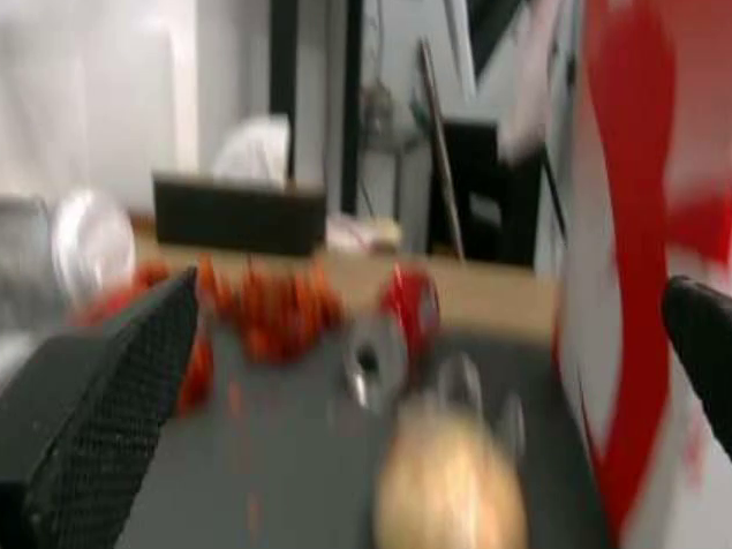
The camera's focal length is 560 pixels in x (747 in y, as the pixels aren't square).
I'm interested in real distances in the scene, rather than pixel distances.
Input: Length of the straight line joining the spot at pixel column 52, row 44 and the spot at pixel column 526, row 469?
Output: It comes to 0.919m.
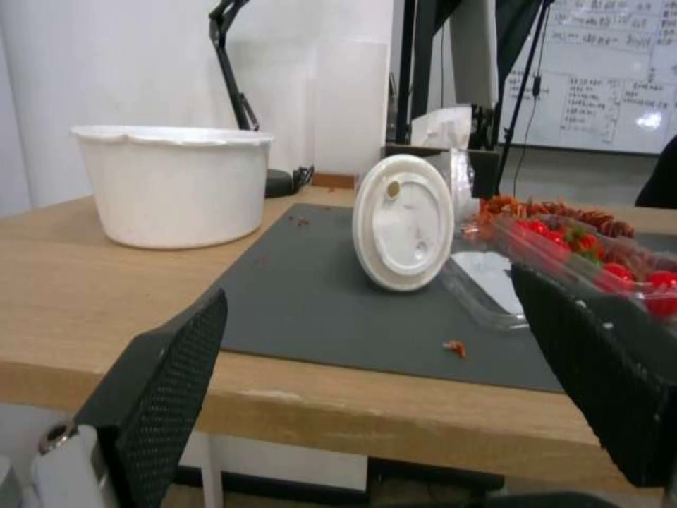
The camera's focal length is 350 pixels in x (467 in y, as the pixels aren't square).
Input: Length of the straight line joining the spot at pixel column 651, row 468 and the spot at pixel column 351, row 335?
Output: It comes to 0.182m.
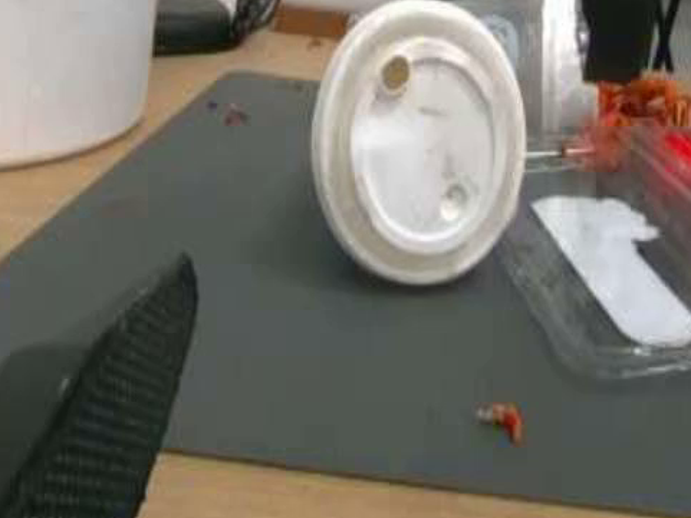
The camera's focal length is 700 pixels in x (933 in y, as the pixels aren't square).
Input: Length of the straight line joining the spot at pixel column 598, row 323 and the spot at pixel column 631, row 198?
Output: It comes to 0.117m.
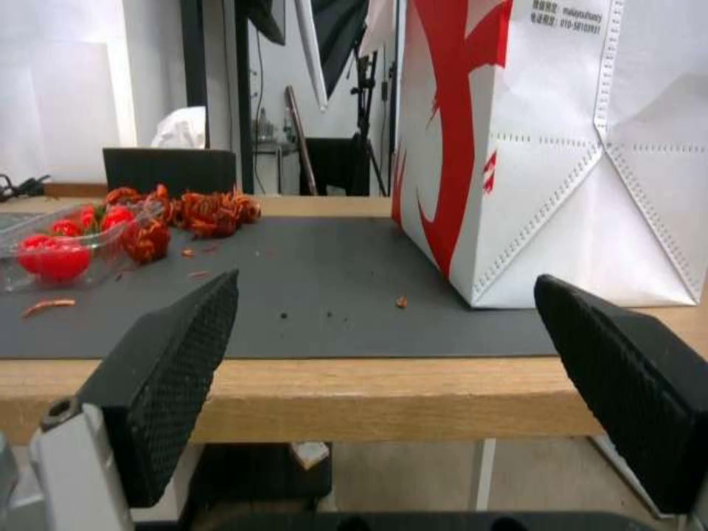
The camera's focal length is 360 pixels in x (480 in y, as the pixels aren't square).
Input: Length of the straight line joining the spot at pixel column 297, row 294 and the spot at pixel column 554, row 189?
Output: It comes to 0.201m.
